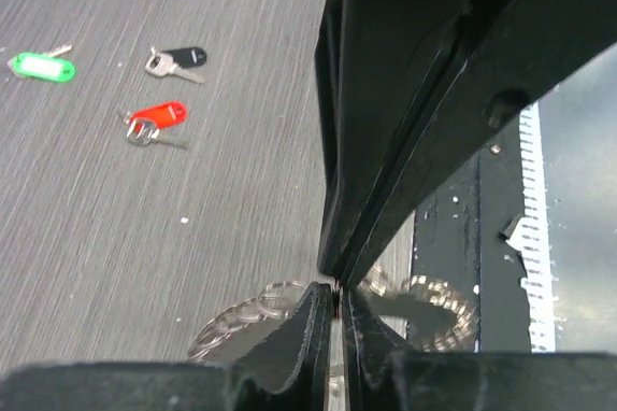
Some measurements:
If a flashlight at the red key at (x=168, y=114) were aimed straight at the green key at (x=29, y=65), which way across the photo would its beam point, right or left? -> Left.
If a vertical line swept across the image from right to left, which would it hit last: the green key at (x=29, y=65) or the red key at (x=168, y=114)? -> The green key.
